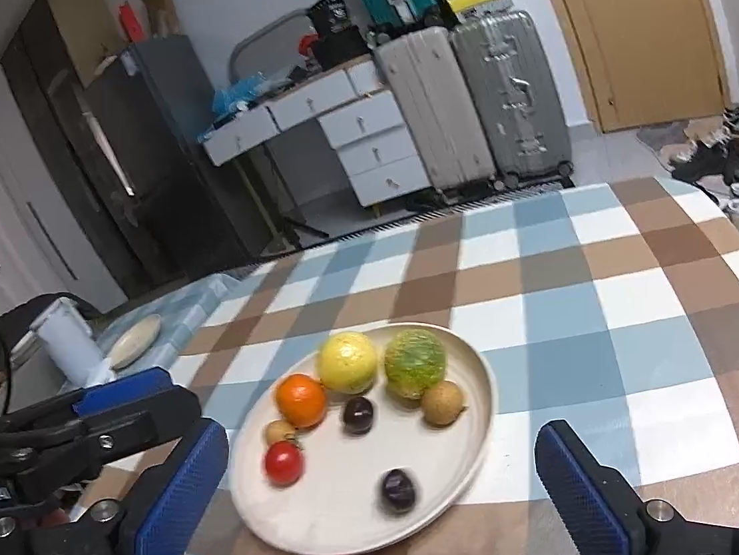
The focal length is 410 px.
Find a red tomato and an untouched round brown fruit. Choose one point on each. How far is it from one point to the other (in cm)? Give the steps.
Red tomato: pixel (283, 464), depth ≈ 26.3 cm
Untouched round brown fruit: pixel (442, 404), depth ≈ 25.2 cm
Gap in the image plane ≈ 11.6 cm
Depth gap = 26.3 - 25.2 = 1.1 cm
Total distance = √(gap in the image plane² + depth gap²) = √(11.6² + 1.1²) = 11.7 cm
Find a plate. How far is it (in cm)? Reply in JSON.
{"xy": [331, 515], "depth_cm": 24.1}
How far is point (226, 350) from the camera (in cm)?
49.4
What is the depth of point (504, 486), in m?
0.21
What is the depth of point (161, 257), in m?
2.47
